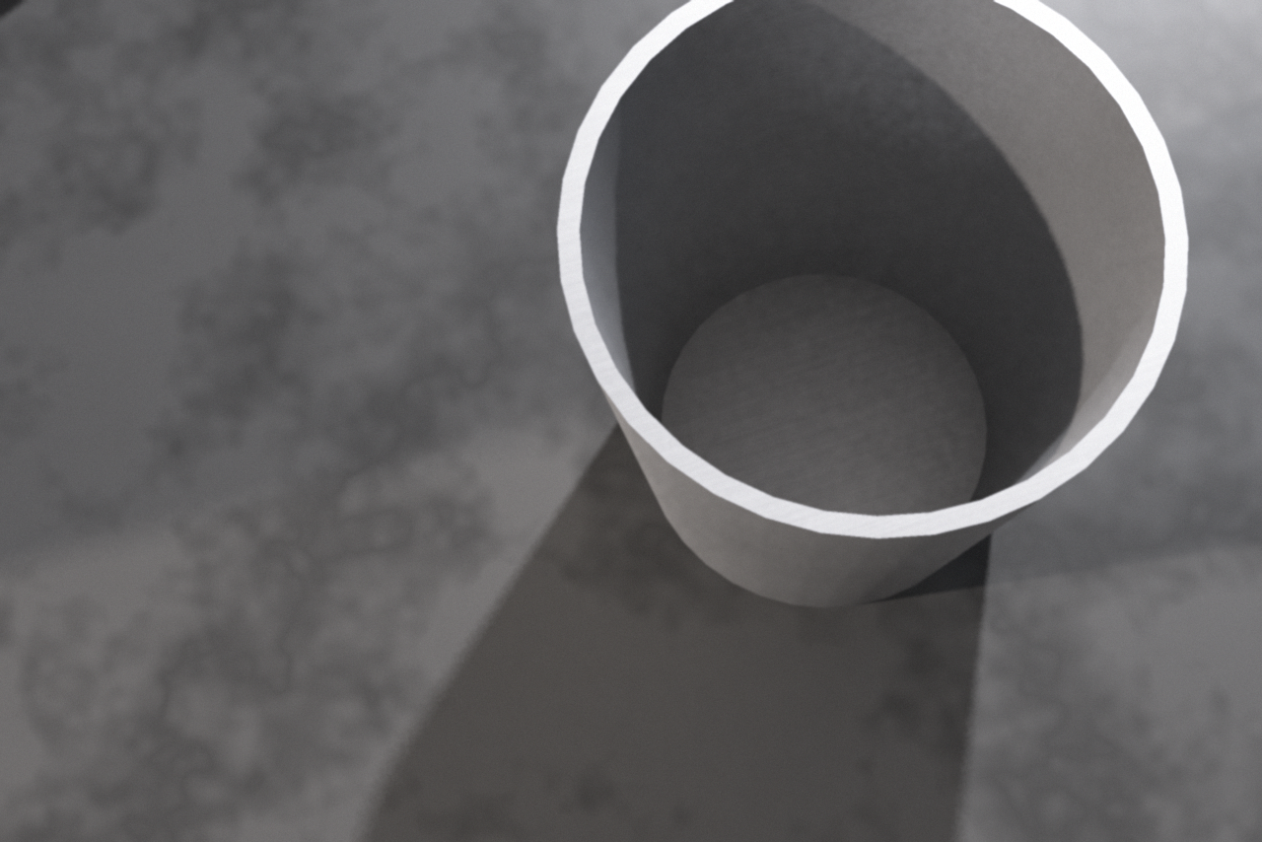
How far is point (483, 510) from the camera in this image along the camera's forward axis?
0.443 meters

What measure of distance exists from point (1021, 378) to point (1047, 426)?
0.077 feet

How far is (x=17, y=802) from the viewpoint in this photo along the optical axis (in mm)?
427

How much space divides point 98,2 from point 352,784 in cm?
14.9

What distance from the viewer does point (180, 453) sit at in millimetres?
445

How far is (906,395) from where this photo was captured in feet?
1.461

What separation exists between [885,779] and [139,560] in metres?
0.128

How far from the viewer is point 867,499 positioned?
44.0 cm

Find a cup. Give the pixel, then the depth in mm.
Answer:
[867, 276], 450 mm

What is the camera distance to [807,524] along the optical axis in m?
0.350

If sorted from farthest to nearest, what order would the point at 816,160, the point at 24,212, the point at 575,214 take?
the point at 24,212, the point at 816,160, the point at 575,214

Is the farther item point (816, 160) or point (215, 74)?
point (215, 74)

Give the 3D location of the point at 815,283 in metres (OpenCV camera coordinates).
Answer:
(0.032, -0.023, 0.452)

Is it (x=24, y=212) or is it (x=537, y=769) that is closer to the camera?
(x=537, y=769)

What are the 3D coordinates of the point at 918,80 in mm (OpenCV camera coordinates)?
(43, -51, 397)

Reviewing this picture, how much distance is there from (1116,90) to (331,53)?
0.157m

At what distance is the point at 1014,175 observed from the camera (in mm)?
403

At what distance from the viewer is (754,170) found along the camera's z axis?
41.7 cm
